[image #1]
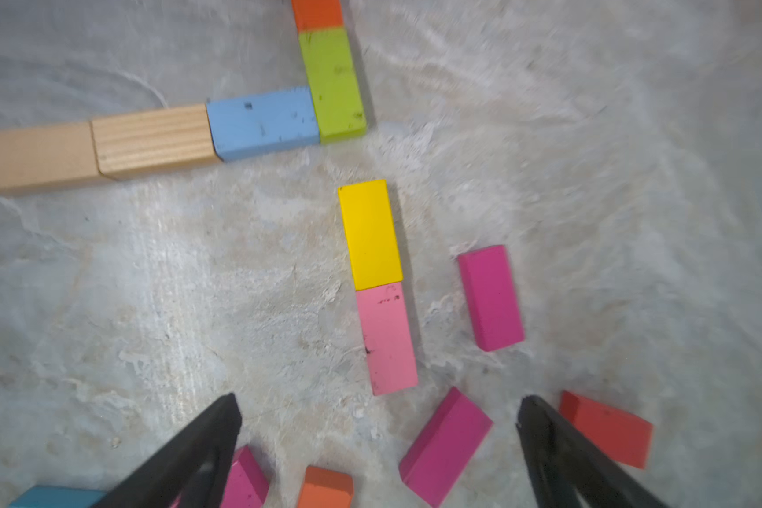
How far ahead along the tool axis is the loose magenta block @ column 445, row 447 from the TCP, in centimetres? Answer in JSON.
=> {"value_cm": 4.5}
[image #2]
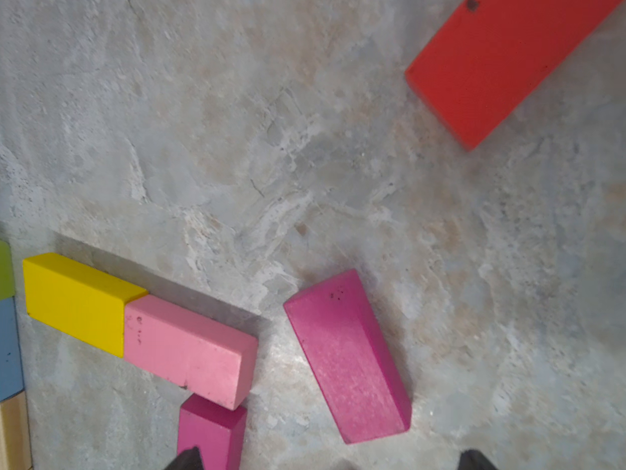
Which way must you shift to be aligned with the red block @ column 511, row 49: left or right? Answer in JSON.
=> {"value": "right"}
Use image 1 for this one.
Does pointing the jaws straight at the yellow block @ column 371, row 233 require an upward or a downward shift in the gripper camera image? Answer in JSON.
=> {"value": "up"}
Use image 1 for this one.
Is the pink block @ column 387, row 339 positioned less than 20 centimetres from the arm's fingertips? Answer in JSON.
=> {"value": true}
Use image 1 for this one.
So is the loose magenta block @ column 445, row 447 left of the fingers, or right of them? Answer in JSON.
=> {"value": "right"}
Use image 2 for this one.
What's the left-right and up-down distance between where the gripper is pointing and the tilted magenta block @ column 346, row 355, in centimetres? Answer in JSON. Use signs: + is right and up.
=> {"right_cm": 0.3, "up_cm": 0.6}
